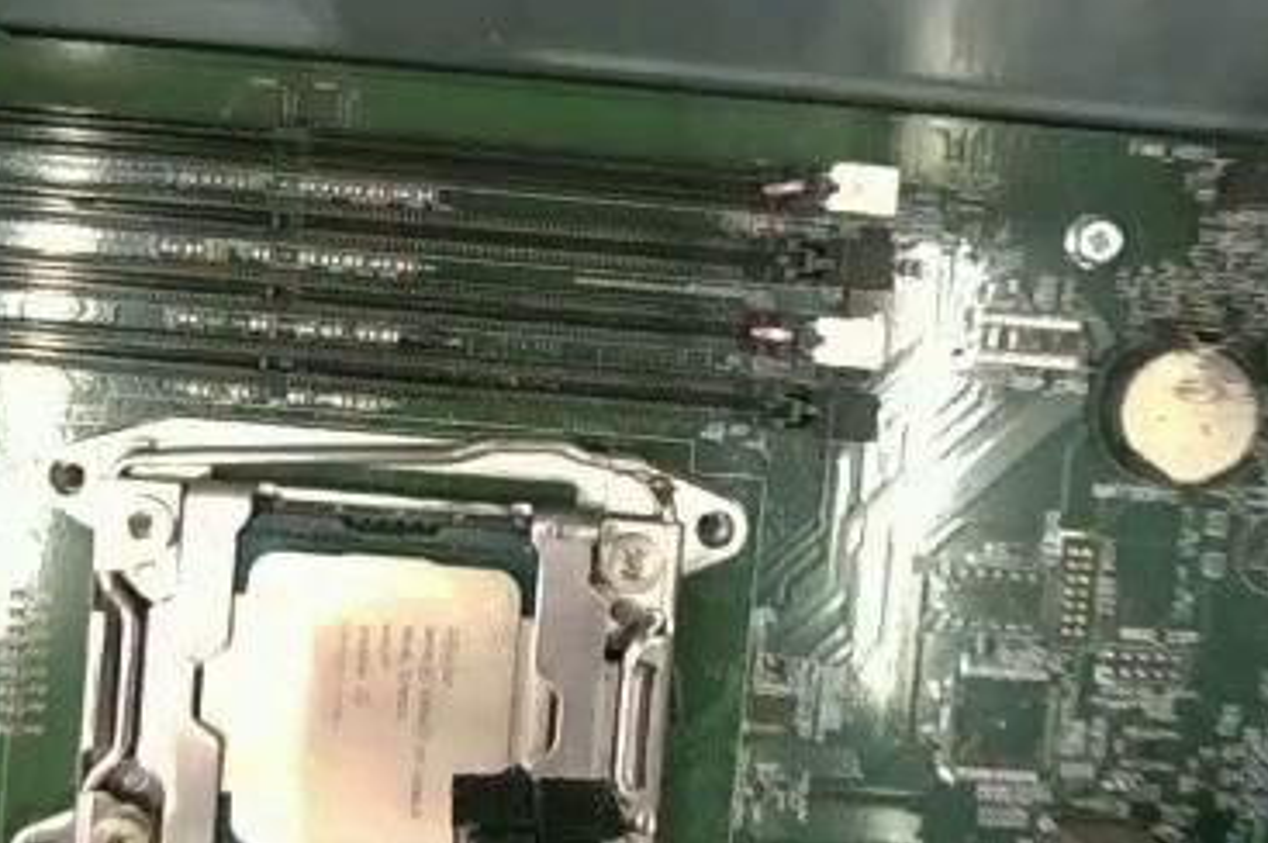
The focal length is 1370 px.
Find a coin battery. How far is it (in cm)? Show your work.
Location: (1179, 402)
Opposite edges: (1103, 416), (1259, 416)
Apparent size = 1259 - 1103 = 156 px
Physical size ~ 2.3 cm
Depth = focal length * physical size / apparent size = 1370 * 2.3 / 156 = 20.2 cm
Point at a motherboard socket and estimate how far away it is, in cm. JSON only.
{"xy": [115, 658], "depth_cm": 19.7}
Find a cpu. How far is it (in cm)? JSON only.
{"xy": [357, 682], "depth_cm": 19.5}
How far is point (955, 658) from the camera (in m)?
0.204
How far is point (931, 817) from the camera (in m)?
0.205
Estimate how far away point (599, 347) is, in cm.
20.0
